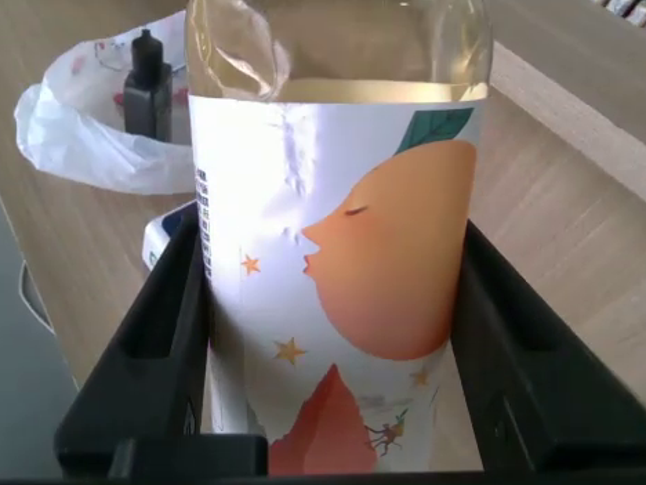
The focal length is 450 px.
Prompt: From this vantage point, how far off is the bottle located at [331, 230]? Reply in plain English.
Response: 8.6 cm, roughly.

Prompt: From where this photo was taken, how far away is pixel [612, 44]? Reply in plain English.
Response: Close to 33.0 cm.

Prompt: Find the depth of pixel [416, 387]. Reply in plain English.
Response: Approximately 10.6 cm.

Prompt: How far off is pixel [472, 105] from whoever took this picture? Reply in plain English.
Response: About 8.7 cm from the camera.

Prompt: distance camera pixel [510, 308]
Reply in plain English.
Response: It's roughly 9.8 cm from the lens.

